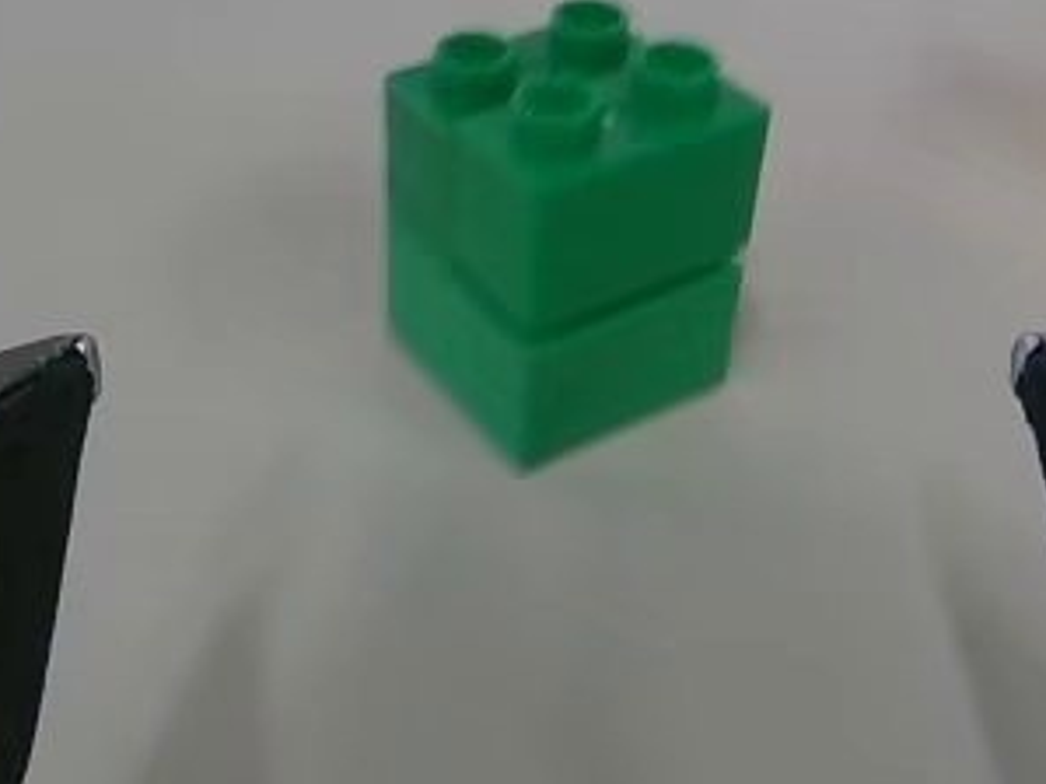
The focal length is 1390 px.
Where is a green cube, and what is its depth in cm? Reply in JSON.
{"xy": [578, 162], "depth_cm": 14.4}
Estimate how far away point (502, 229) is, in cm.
14.8
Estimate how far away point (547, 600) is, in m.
0.146
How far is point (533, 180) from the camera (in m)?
0.142
